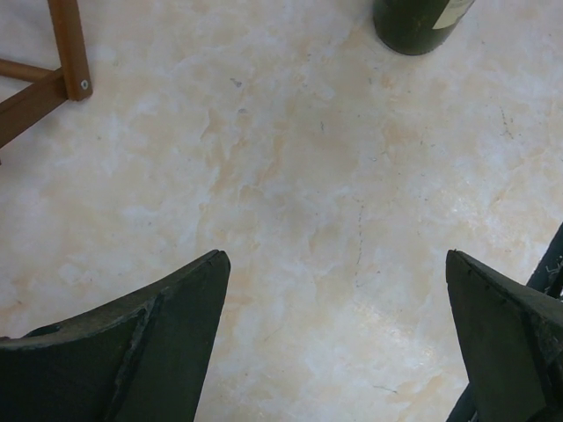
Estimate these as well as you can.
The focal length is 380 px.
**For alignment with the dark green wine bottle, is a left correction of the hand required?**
No.

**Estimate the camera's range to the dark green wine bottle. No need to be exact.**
301 mm.

